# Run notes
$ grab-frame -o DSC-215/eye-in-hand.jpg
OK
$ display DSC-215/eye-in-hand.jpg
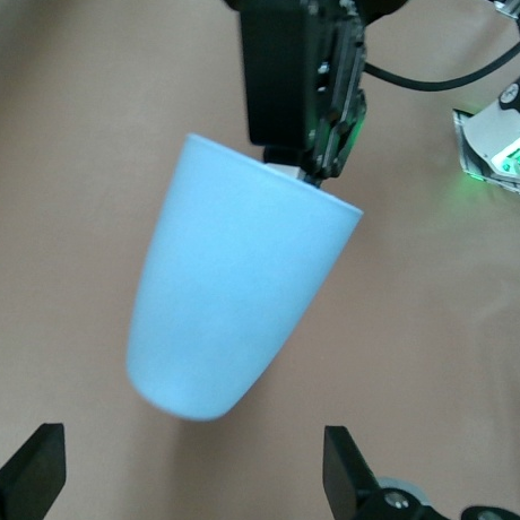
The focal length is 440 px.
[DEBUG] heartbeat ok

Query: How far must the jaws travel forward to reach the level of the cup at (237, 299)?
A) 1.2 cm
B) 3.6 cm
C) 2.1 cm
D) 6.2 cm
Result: D)
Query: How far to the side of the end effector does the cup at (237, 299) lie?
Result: Right by 1.7 cm.
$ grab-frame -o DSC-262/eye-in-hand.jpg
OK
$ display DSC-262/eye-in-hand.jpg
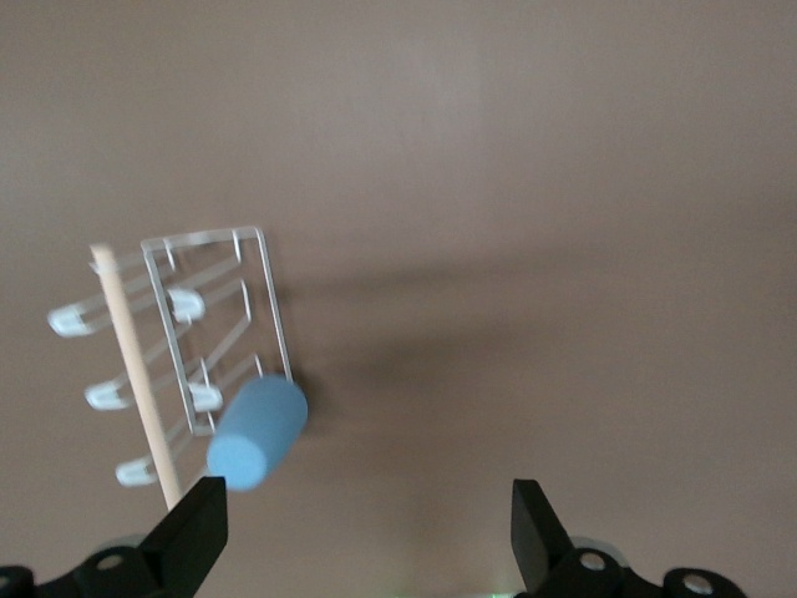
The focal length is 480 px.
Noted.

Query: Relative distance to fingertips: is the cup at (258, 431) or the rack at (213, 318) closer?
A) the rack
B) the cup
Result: B)
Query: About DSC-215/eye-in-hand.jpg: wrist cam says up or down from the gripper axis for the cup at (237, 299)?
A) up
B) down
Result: A)
